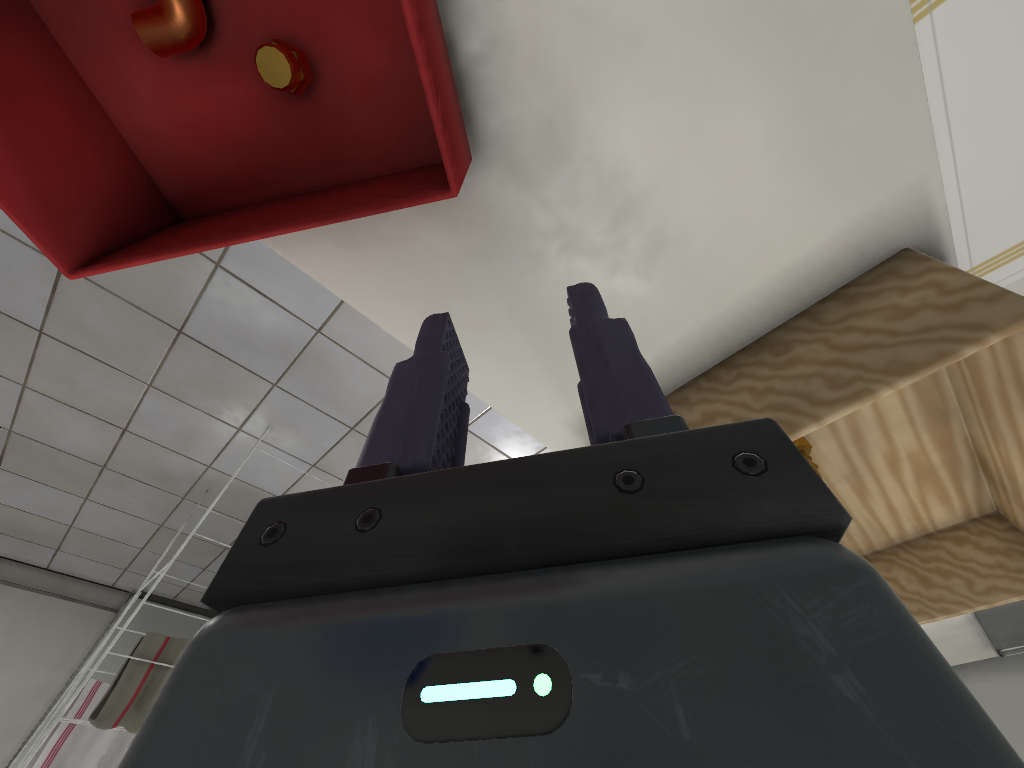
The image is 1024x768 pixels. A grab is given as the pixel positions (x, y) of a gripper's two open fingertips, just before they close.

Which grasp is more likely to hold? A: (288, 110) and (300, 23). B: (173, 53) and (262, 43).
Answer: A

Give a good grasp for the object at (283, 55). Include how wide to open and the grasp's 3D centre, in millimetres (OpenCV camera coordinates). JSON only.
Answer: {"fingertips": [[277, 10], [306, 121]], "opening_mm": 43, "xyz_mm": [-110, -158, 197]}

